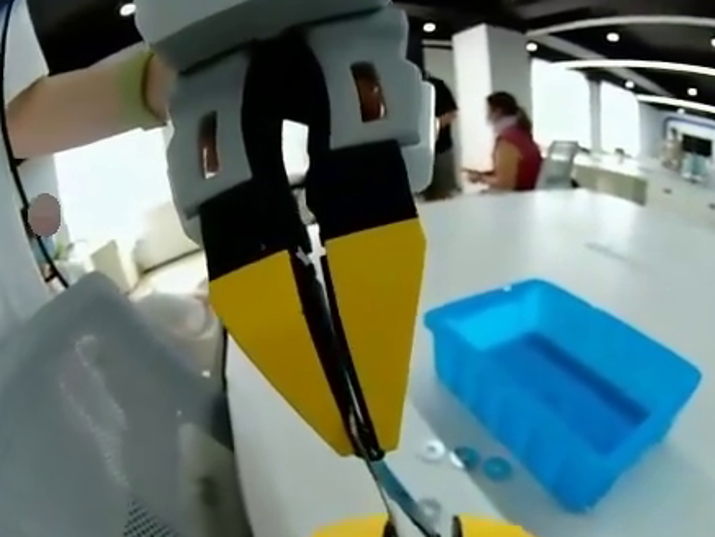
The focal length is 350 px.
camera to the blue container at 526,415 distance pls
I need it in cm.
From where the picture was taken, the blue container at 526,415 is about 15.3 cm away.
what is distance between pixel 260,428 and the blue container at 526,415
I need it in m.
Pixel 260,428 and the blue container at 526,415 are 0.183 m apart.
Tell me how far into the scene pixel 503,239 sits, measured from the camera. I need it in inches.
The camera is separated from pixel 503,239 by 21.5 in.
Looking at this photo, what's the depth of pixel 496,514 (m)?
From where the picture was taken, pixel 496,514 is about 0.136 m away.
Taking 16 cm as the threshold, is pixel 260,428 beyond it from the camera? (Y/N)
Y.
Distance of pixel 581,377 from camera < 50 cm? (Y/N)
Y.
